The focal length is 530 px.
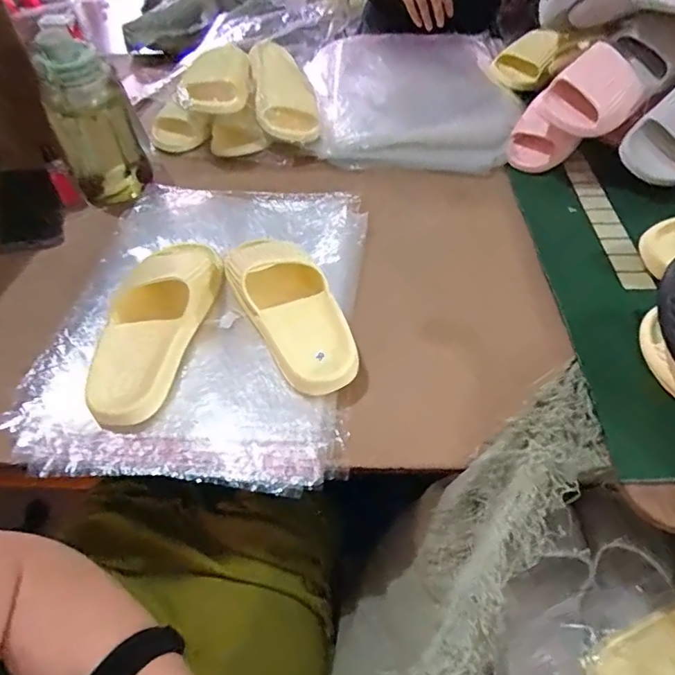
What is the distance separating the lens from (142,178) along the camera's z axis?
80.8 cm

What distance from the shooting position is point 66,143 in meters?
0.725

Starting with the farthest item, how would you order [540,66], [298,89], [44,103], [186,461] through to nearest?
[540,66]
[298,89]
[44,103]
[186,461]

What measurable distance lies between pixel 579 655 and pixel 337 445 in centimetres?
30.9

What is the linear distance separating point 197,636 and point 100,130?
2.069 feet

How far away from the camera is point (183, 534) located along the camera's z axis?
1.973 ft

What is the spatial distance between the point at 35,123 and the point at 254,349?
0.461m

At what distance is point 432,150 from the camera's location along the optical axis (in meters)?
0.828

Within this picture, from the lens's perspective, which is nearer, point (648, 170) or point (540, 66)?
point (648, 170)

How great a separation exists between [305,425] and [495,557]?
0.207 meters

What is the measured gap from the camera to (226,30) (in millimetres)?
965

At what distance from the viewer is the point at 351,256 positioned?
2.319ft

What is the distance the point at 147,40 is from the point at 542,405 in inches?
40.89

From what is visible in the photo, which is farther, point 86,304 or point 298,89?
point 298,89

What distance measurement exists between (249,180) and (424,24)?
49.1 cm

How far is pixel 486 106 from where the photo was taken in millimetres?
851

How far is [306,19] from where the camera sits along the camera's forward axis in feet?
3.121

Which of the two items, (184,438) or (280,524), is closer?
(184,438)

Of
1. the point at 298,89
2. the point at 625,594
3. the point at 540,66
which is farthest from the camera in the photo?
the point at 540,66

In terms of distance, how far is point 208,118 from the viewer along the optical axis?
0.819 m

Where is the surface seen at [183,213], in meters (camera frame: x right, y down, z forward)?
(-0.213, -0.170, 0.726)

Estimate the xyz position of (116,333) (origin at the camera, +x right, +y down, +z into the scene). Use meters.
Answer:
(-0.249, -0.004, 0.592)

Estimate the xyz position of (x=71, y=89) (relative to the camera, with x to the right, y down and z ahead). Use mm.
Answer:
(-339, -315, 670)
